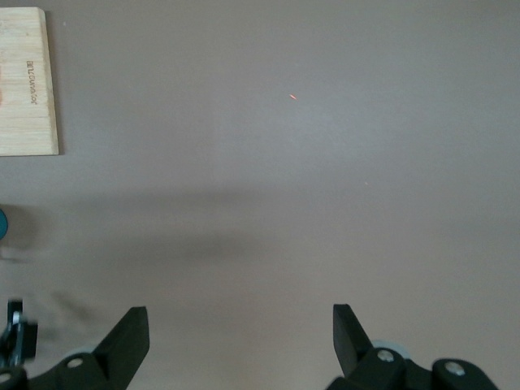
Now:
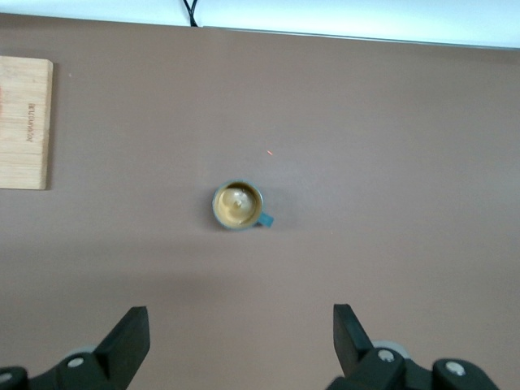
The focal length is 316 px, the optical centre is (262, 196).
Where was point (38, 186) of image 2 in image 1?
[51, 151]
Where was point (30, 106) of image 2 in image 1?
[28, 63]
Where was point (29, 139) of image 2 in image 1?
[34, 101]
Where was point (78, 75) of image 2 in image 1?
[73, 23]
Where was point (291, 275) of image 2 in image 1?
[322, 231]
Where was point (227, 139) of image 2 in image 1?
[243, 84]
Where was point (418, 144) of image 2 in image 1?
[470, 72]
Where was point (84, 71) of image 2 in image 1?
[79, 17]
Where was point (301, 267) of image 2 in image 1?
[333, 222]
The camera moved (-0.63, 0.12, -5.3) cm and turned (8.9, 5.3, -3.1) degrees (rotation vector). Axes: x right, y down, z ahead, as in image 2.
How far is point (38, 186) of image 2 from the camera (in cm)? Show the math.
Same point in image 1: (51, 151)
Lens distortion: small
Without the rotation = (51, 151) rotated by (-8.9, -5.3, 3.1) degrees = (11, 186)
Shift in x = 11 − 38 = -27 px
Pixels from centre = 11 − 262 = -251 px
Depth = (focal length × move right − pixels from centre × move ahead) ÷ shift = (316 × (-0.63) − (-251) × (-5.3)) ÷ (-27) = (-199.08 − 1330.3) ÷ (-27) = -1529.38 ÷ (-27) = 56.6 cm
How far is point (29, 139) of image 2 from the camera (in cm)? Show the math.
Same point in image 1: (34, 101)
Lens distortion: small
Without the rotation = (34, 101) rotated by (-8.9, -5.3, 3.1) degrees = (1, 134)
Shift in x = 1 − 29 = -28 px
Pixels from centre = 1 − 262 = -261 px
Depth = (focal length × move right − pixels from centre × move ahead) ÷ shift = (316 × (-0.63) − (-261) × (-5.3)) ÷ (-28) = (-199.08 − 1383.3) ÷ (-28) = -1582.38 ÷ (-28) = 56.5 cm
